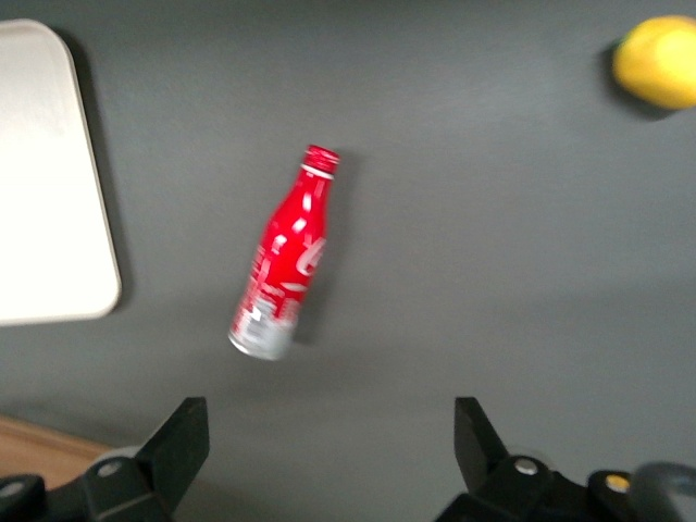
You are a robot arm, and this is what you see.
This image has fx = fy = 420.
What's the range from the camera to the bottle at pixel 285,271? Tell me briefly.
Around 34.2 cm.
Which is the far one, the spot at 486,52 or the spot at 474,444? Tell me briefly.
The spot at 486,52 is more distant.
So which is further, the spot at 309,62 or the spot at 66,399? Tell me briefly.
The spot at 66,399 is deeper.
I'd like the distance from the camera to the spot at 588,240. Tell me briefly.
I'd say 36.5 cm.
